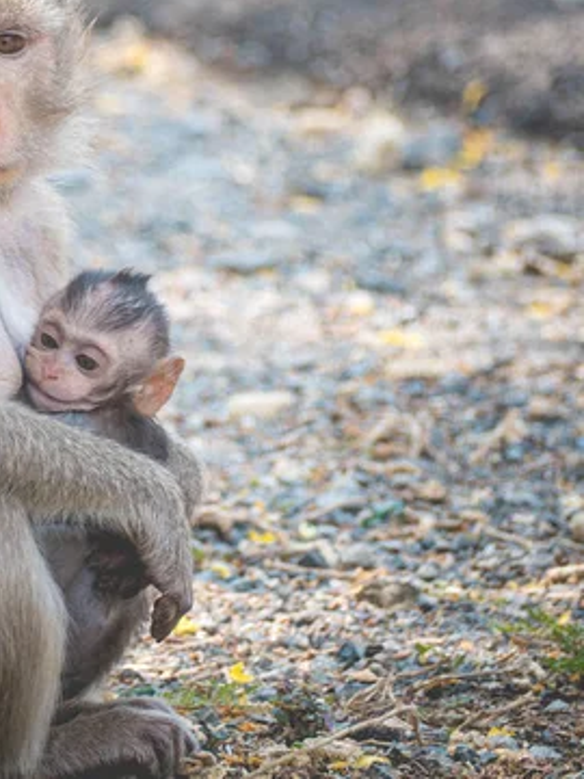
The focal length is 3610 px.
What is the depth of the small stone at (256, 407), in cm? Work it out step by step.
Edges: (226, 407), (295, 403)
Physical size: about 22.3 cm
Apparent size = sqrt((295 - 226)^2 + (407 - 403)^2) = 69 px
Depth = focal length * physical size / apparent size = 3610 * 22.3 / 69 = 1166.7 cm
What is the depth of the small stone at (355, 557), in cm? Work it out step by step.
Edges: (338, 555), (376, 556)
Physical size: about 10.2 cm
Apparent size = sqrt((376 - 338)^2 + (556 - 555)^2) = 38 px
Depth = focal length * physical size / apparent size = 3610 * 10.2 / 38 = 969.0 cm
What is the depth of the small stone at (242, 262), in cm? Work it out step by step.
Edges: (210, 263), (284, 260)
Physical size: about 28.5 cm
Apparent size = sqrt((284 - 210)^2 + (263 - 260)^2) = 74 px
Depth = focal length * physical size / apparent size = 3610 * 28.5 / 74 = 1390.3 cm
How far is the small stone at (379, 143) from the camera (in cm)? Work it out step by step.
Edges: (379, 112), (379, 172)
Physical size: about 25.8 cm
Apparent size = 172 - 112 = 60 px
Depth = focal length * physical size / apparent size = 3610 * 25.8 / 60 = 1552.3 cm
